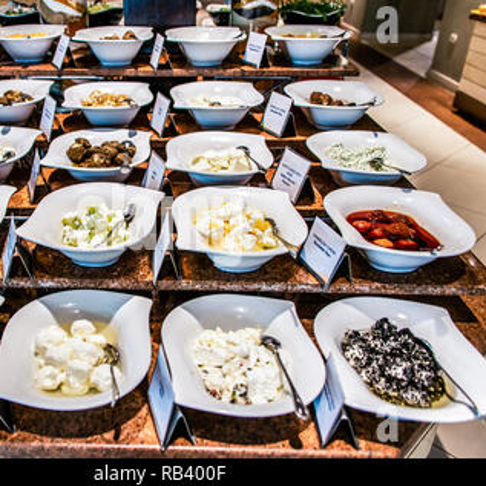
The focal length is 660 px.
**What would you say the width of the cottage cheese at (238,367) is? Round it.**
The cottage cheese at (238,367): about 0.16 m.

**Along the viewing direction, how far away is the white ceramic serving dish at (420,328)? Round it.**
It's roughly 1.06 m from the lens.

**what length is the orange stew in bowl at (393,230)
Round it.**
Estimated 0.16 m.

